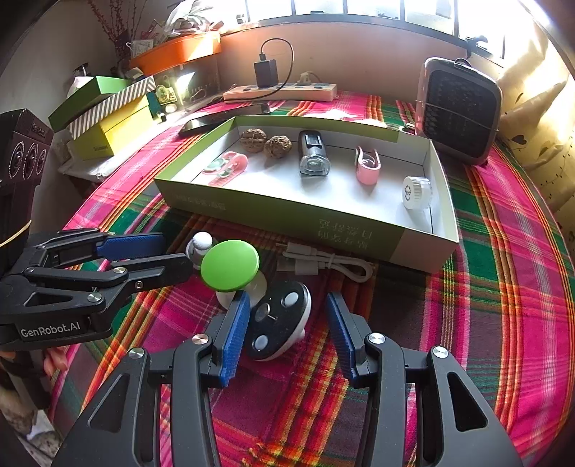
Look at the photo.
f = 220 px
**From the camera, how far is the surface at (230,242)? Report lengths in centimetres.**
About 12.5 centimetres.

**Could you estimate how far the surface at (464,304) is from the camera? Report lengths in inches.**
Around 4.3 inches.

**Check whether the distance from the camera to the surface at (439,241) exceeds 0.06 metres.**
Yes

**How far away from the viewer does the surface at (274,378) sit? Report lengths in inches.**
I'd estimate 4.0 inches.

